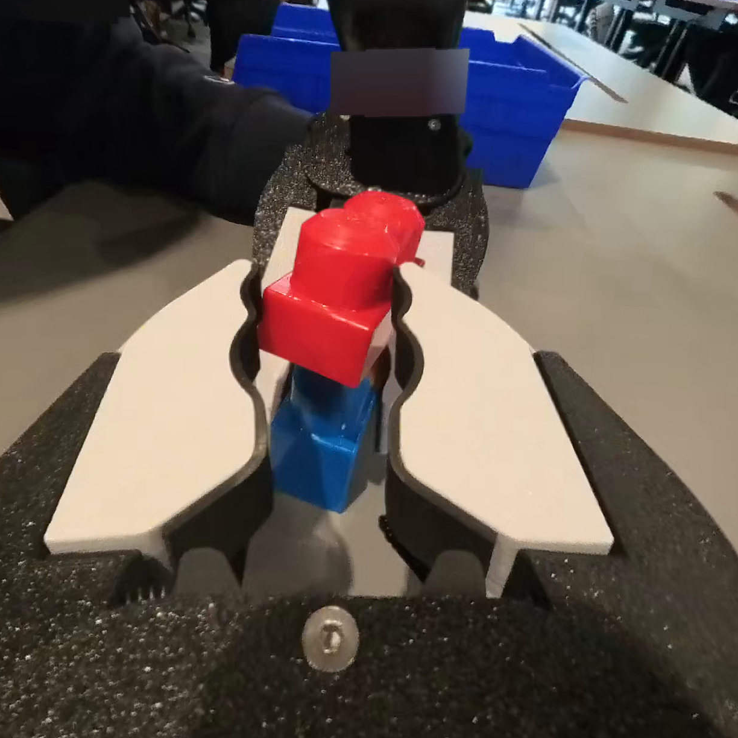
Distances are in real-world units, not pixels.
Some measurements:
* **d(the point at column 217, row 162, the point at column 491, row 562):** 32.7 cm.
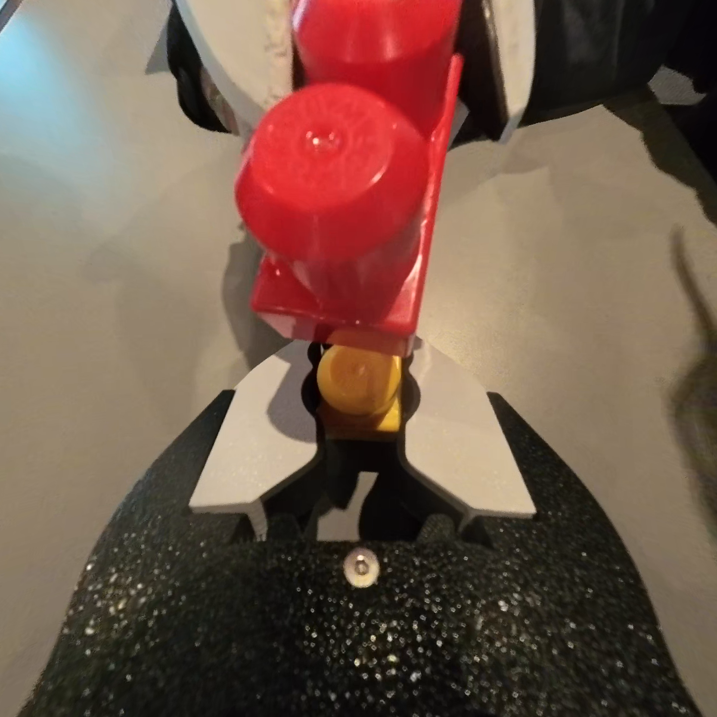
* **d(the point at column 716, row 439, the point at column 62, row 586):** 29.4 cm.
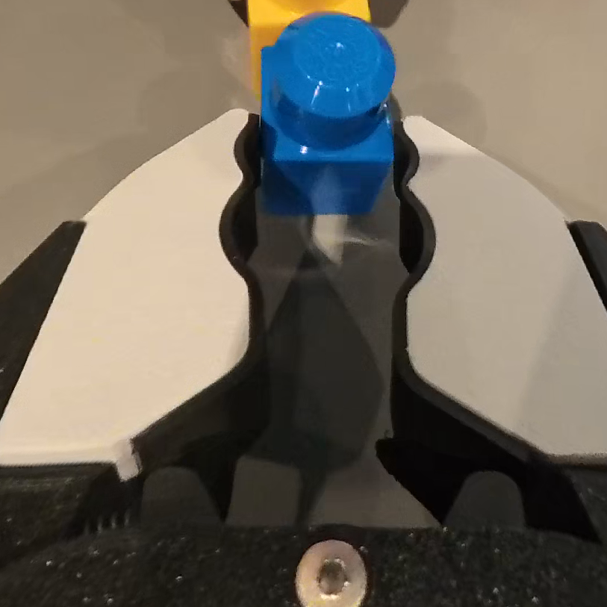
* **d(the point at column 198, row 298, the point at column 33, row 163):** 11.6 cm.
